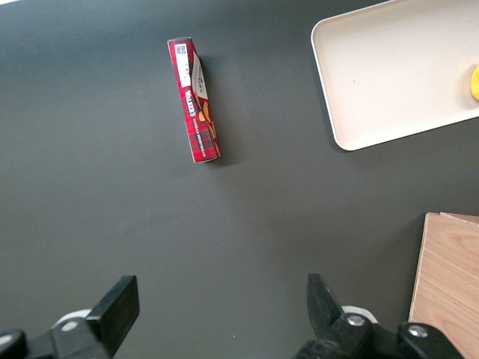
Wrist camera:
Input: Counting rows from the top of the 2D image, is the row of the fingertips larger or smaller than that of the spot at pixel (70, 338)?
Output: Smaller
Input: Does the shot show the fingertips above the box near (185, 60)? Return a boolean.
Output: False
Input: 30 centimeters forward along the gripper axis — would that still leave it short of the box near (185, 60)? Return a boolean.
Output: True
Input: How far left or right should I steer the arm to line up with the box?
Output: 8.0 centimeters to the left
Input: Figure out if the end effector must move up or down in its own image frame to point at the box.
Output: Up
